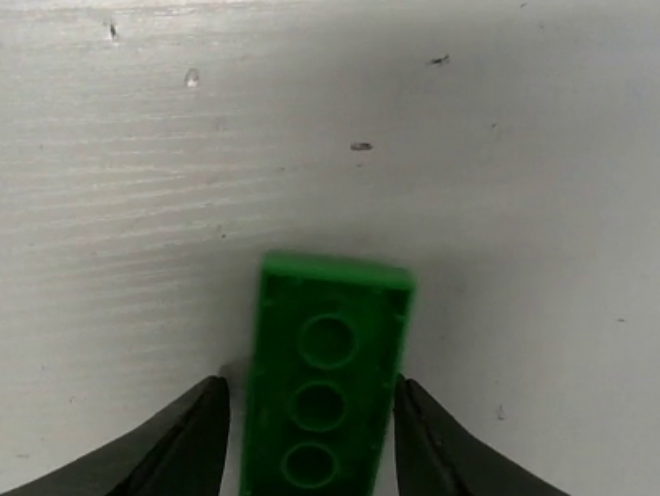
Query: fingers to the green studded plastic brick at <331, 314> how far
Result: I estimate 0.026 m.
